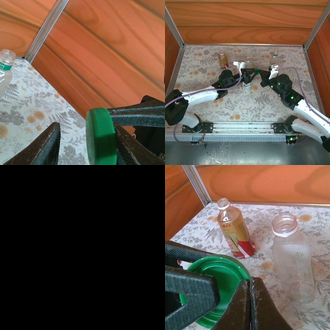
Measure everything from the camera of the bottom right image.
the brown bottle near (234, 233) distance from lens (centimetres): 45
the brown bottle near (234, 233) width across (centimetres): 7
